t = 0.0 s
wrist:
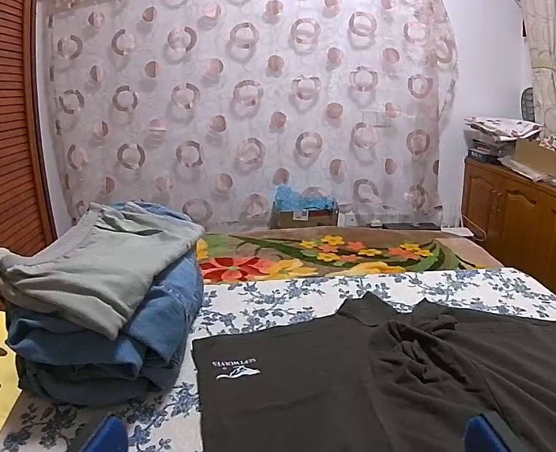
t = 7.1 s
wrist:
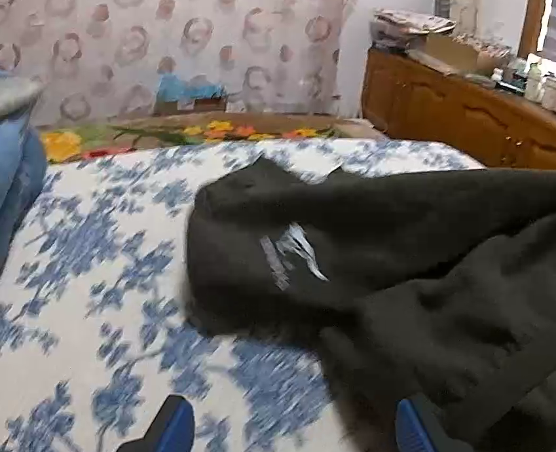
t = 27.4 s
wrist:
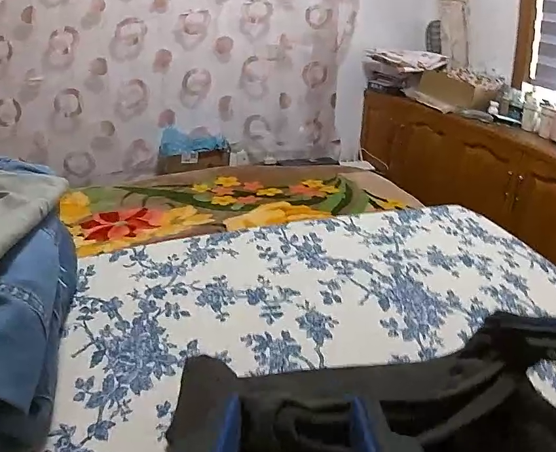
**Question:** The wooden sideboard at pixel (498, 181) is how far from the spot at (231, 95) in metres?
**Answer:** About 1.34 metres.

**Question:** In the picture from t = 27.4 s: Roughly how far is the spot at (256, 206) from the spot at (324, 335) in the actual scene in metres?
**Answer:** Estimated: 0.93 metres.

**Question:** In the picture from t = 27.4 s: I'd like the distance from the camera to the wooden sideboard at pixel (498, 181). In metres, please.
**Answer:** About 1.43 metres.

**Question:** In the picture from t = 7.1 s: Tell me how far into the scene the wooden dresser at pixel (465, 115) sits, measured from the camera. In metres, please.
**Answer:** Close to 1.55 metres.

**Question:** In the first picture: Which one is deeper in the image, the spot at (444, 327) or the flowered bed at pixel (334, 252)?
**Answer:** That's the flowered bed at pixel (334, 252).

